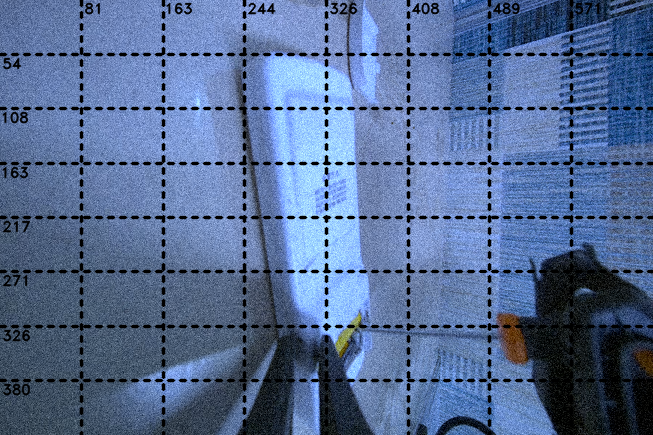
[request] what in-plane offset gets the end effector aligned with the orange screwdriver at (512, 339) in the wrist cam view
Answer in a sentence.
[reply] Move the gripper 8.4 centimetres right and 0.1 centimetres up.
